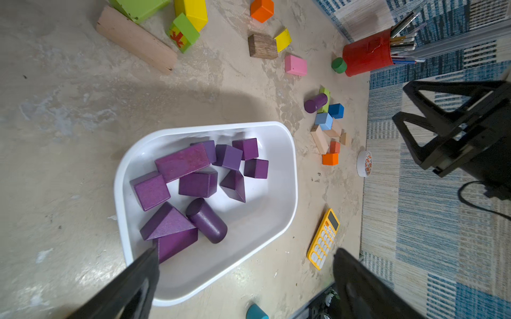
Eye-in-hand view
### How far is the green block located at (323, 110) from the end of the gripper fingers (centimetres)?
41.7

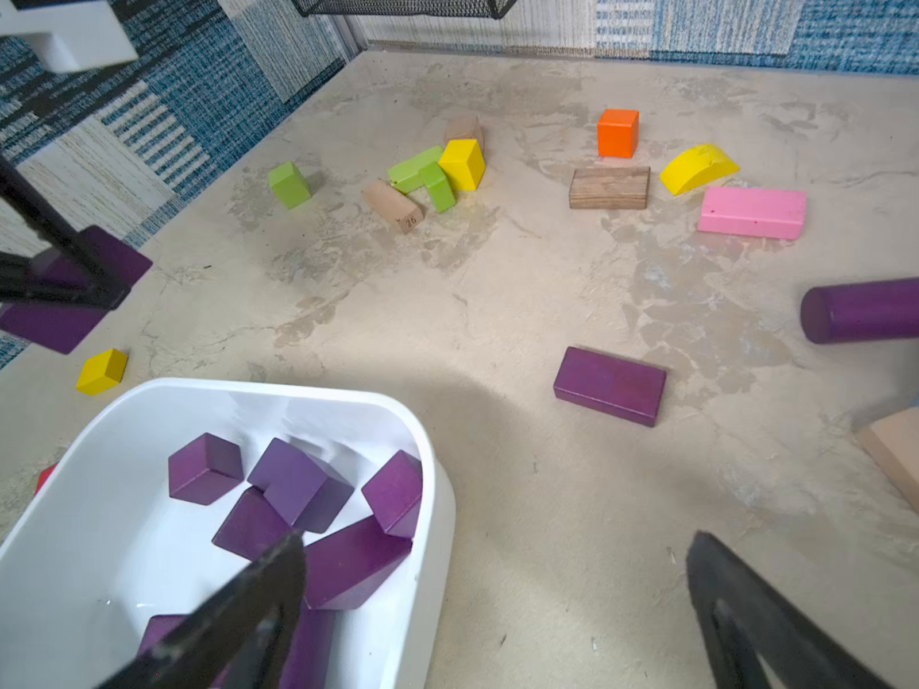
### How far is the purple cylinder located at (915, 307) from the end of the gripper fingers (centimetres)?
24.0

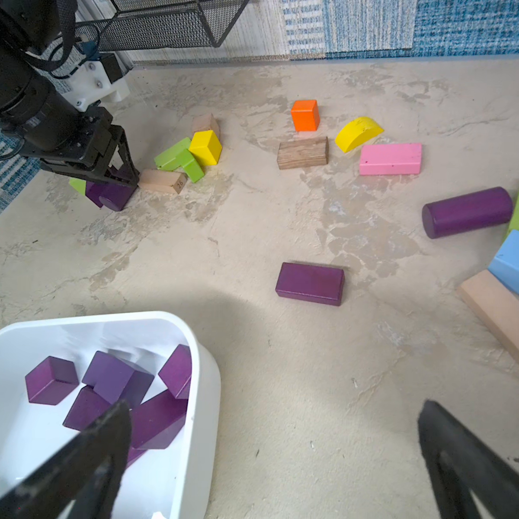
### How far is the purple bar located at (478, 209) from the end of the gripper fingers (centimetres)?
23.7

